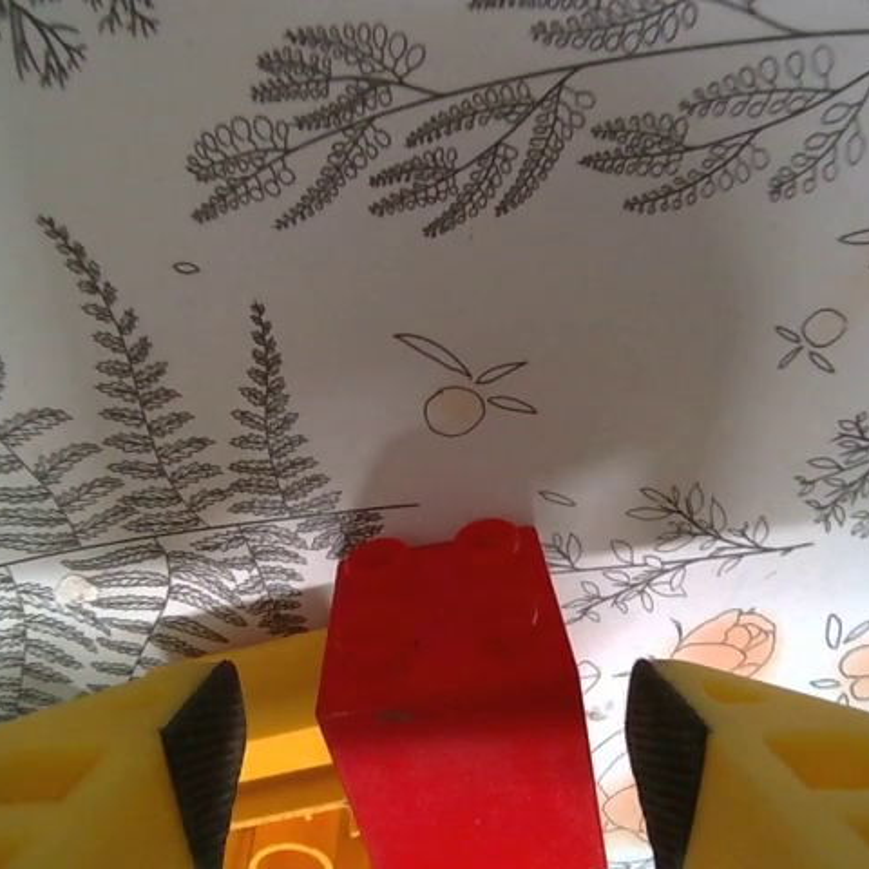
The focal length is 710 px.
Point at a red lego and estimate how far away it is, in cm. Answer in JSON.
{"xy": [451, 706], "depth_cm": 8.2}
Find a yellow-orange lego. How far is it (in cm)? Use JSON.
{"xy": [263, 768], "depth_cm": 10.3}
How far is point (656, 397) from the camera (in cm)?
10.0
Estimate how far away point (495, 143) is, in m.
0.086
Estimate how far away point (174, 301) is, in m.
0.094
